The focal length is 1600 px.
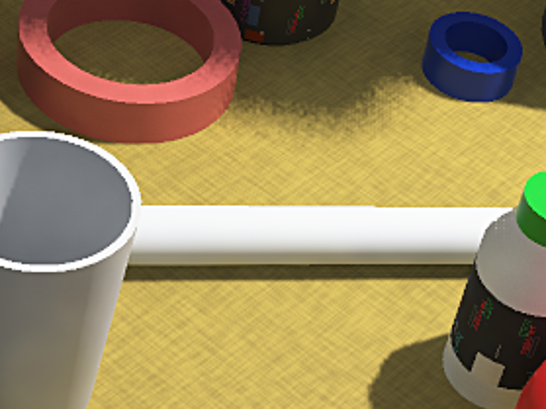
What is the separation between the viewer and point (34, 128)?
72.8cm

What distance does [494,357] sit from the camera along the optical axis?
0.627m

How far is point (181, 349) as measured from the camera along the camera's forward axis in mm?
647

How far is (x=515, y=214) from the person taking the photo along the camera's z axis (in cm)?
60.5

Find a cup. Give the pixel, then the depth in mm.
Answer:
(34, 310), 546 mm
